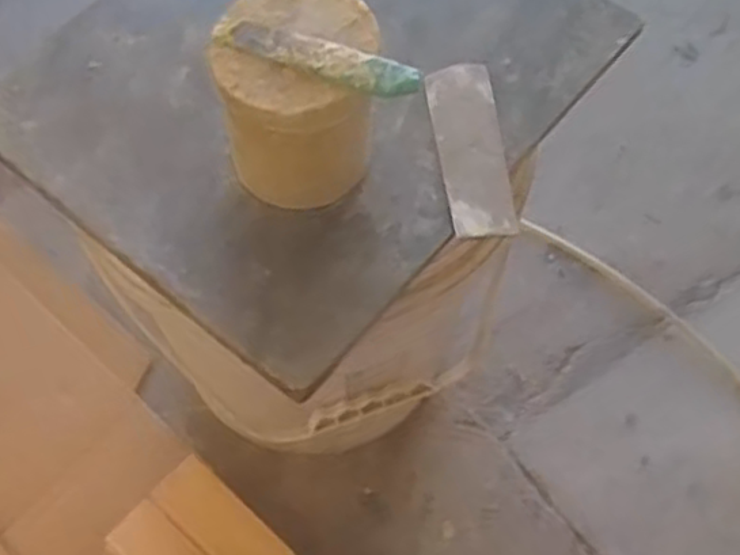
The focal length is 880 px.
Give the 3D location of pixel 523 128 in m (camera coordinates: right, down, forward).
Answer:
(0.091, -0.089, 0.529)

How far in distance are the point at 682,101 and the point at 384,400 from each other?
1.876ft

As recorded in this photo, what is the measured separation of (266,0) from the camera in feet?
1.46

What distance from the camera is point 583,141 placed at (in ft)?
3.26

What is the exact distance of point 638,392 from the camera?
2.812 ft

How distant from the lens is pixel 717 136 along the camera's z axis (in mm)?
994

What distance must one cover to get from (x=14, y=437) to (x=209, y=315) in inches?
17.64

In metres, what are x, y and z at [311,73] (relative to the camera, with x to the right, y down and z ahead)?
(-0.028, -0.097, 0.420)

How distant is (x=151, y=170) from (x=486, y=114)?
199 millimetres

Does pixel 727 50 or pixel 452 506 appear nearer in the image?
pixel 452 506

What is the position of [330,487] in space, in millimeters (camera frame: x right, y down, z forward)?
(-36, 192, 801)

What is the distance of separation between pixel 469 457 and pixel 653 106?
1.530 ft

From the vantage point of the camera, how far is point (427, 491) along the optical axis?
804 millimetres

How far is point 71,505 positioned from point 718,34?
2.914ft

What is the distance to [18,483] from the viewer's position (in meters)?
0.79

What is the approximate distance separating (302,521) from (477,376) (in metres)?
0.22

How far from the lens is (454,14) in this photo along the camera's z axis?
563mm

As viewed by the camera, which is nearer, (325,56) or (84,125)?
(325,56)

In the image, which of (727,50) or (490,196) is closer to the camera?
(490,196)

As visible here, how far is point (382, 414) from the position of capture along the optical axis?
661 millimetres

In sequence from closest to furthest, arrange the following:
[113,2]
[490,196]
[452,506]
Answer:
[490,196]
[113,2]
[452,506]

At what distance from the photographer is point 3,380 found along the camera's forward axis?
832 mm

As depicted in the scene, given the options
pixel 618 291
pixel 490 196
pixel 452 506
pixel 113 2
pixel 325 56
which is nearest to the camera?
pixel 325 56
